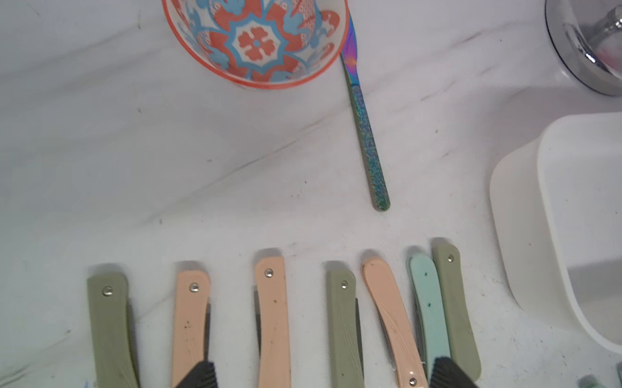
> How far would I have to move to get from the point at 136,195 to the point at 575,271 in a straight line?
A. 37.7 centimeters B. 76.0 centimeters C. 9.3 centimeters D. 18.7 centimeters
A
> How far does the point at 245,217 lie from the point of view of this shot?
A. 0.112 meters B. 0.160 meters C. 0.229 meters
C
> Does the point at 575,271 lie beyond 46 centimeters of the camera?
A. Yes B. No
B
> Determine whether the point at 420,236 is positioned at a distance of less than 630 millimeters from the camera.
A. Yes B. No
A
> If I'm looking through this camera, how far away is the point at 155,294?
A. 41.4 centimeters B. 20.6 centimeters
B
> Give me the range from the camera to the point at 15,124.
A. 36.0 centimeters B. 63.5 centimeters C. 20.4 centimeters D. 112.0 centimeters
C
